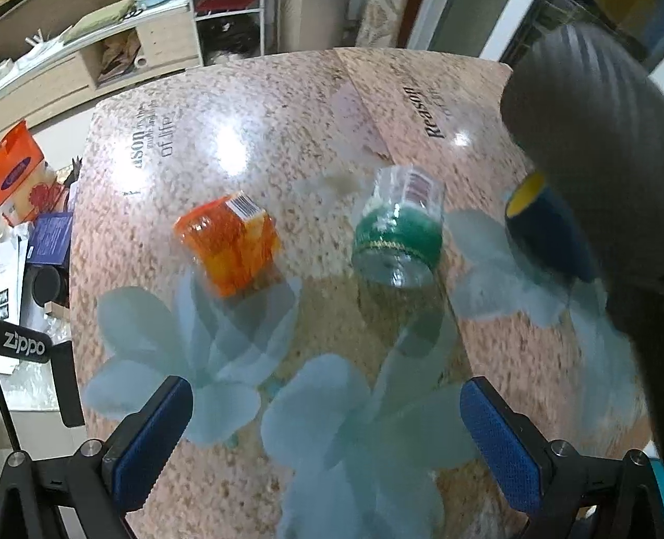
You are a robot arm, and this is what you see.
the speckled pink stone tabletop located at x=244, y=130 / the spot at x=416, y=156 distance ... 174mm
camera-to-spot at x=214, y=136 distance ... 286mm
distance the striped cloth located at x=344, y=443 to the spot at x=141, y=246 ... can't see any striped cloth
